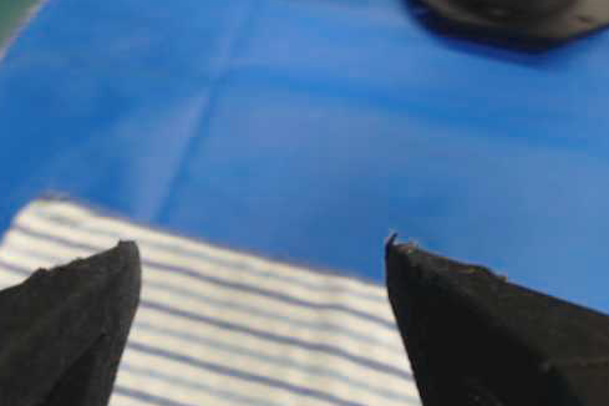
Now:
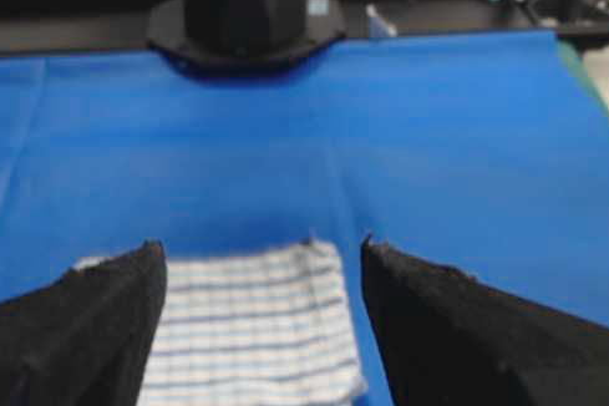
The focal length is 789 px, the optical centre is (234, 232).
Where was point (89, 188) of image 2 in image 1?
[288, 149]
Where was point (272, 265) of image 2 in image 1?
hidden
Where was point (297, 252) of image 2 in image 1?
hidden
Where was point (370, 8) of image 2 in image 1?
out of view
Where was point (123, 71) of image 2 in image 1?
[351, 3]
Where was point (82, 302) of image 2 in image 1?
on the gripper
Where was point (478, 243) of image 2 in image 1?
out of view
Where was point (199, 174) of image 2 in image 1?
[422, 165]
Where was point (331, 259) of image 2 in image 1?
hidden
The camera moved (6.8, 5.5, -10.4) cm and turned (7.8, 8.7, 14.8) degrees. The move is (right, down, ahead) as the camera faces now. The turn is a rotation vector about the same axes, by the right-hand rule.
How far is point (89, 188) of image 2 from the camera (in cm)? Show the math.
In image 1: (288, 149)
Lens distortion: small
With the camera's turn undone = (288, 149) rotated by (-7.8, -8.7, -14.8) degrees = (160, 260)
Parallax in y = 260 − 188 = 72 px
Pixels from centre = 260 − 232 = 28 px
Depth = (focal length × move down − pixels from centre × move ahead) ÷ parallax = (789 × 5.5 − 28 × (-10.4)) ÷ 72 = (4339.5 − (-291.2)) ÷ 72 = 4630.7 ÷ 72 = 64.3 cm
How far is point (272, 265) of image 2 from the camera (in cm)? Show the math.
In image 1: hidden, so can't triangulate
Depth ≈ 55.5 cm
